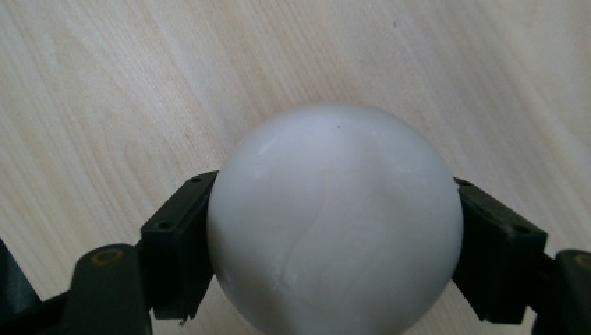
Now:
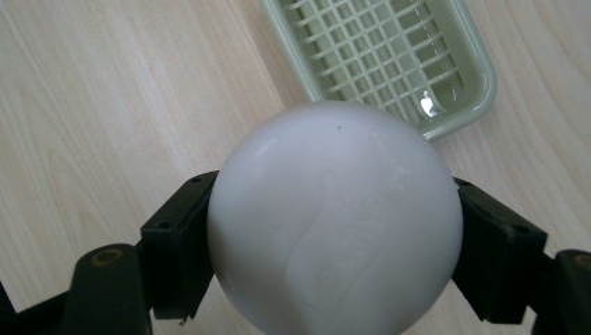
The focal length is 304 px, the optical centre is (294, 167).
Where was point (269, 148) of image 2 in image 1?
moved
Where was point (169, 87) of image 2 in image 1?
out of view
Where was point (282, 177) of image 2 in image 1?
moved
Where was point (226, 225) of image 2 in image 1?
moved
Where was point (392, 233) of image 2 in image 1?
moved
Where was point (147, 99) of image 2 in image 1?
out of view
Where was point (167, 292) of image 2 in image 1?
on the gripper
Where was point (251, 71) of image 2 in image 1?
out of view
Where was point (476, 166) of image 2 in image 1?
out of view
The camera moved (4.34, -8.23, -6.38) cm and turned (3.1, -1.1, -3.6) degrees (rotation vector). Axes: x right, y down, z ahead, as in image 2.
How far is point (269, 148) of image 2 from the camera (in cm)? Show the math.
Match in image 1: it moved, so can't triangulate
Estimated depth ≈ 7.0 cm
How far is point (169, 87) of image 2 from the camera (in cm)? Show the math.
Match in image 1: out of view, so can't triangulate
Estimated depth ≈ 18.2 cm
